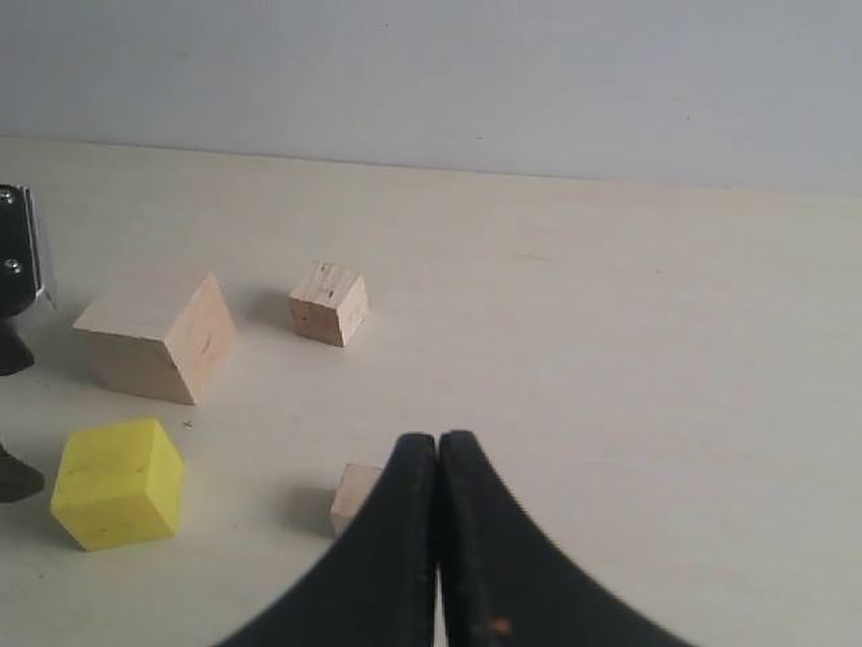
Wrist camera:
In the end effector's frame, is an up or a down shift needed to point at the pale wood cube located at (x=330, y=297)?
down
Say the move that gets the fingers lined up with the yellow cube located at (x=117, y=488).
left 19.7 cm, down 18.9 cm
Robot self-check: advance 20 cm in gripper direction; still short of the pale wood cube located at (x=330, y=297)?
yes
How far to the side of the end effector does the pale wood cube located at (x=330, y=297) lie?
left 7.9 cm
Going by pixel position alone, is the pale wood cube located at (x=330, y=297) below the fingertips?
no
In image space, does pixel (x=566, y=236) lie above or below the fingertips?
above
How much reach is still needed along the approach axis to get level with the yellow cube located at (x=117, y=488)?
25.8 cm
